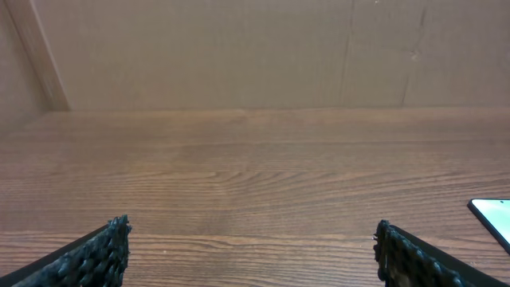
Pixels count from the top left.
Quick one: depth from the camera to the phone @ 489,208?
30.9cm
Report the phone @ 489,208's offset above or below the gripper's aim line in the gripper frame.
13.3cm down
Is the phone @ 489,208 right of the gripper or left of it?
right
